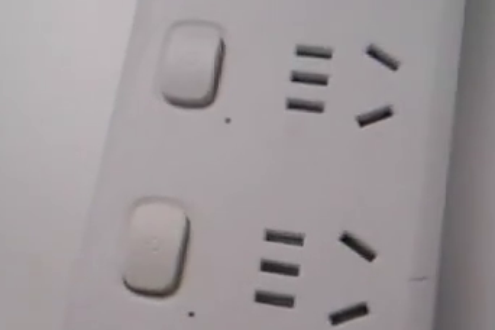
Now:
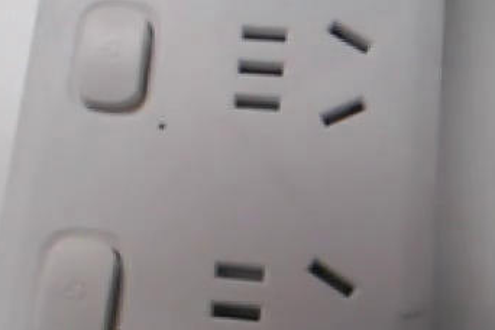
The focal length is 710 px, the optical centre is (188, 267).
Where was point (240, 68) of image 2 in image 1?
[293, 78]
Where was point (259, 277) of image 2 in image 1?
[300, 242]
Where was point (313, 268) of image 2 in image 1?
[343, 238]
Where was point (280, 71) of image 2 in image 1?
[325, 82]
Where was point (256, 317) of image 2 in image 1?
[296, 274]
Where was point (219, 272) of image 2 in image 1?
[267, 237]
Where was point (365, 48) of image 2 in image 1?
[395, 67]
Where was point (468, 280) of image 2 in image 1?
[474, 261]
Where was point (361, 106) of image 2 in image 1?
[389, 113]
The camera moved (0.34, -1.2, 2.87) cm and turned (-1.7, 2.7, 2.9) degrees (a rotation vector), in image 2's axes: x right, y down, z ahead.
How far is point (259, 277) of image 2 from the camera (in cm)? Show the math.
Match in image 1: (300, 242)
Lens distortion: small
With the camera's turn undone = (300, 242) rotated by (1.7, -2.7, -2.9) degrees = (264, 216)
Shift in y = 216 - 277 = -61 px
Pixels from centre = 216 - 267 = -51 px
Depth = (focal length * move down - pixels from centre * move ahead) / shift = (710 * (-1.2) - (-51) * 2.87) / (-61) = (-852 - (-146.37)) / (-61) = -705.63 / (-61) = 11.6 cm
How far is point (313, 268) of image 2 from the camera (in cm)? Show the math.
Match in image 1: (343, 238)
Lens distortion: small
With the camera's turn undone = (343, 238) rotated by (1.7, -2.7, -2.9) degrees = (306, 210)
Shift in y = 210 - 268 = -58 px
Pixels from centre = 210 - 267 = -57 px
Depth = (focal length * move down - pixels from centre * move ahead) / shift = (710 * (-1.2) - (-57) * 2.87) / (-58) = (-852 - (-163.59)) / (-58) = -688.41 / (-58) = 11.9 cm
